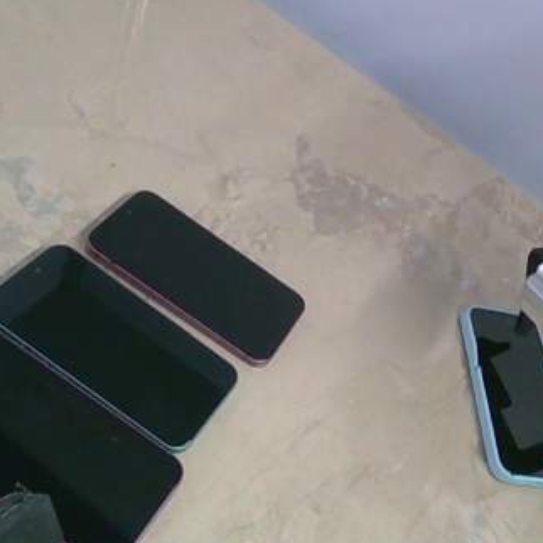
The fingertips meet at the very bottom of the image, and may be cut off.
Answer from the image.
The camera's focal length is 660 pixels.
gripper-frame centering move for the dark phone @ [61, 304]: 17.8cm to the left, 10.5cm down
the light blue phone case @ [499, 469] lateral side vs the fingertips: Right
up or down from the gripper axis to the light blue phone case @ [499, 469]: Down
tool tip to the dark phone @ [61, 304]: 34.9cm
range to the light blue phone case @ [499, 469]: 46.7cm
